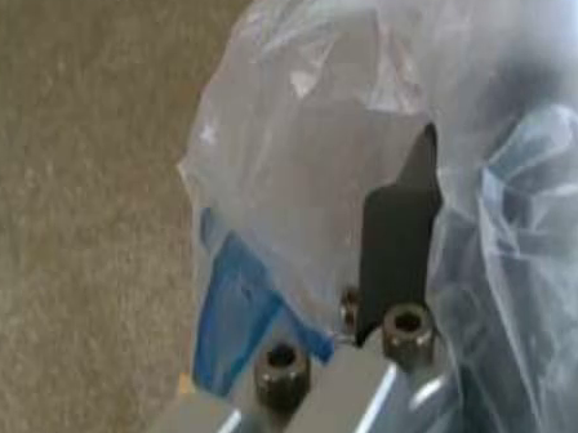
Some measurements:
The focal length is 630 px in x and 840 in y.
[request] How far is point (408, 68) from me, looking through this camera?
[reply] about 13.2 centimetres
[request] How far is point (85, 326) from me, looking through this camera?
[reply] about 47.1 centimetres
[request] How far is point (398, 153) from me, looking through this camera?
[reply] about 13.1 centimetres
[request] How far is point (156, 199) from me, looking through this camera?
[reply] about 51.1 centimetres
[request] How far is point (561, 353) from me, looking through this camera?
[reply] about 9.6 centimetres
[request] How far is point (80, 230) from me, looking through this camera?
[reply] about 49.6 centimetres
